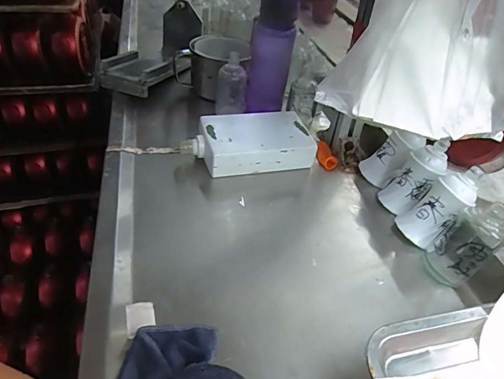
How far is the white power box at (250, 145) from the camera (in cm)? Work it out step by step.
Edges: (202, 157), (316, 145)
Real size ≈ 18.8 cm
Size in pixels = √((316 - 202)² + (157 - 145)²) = 115 px
Focal length ≈ 380 px
Distance from the camera = focal length · real size / size in pixels = 380 · 18.8 / 115 = 62.1 cm
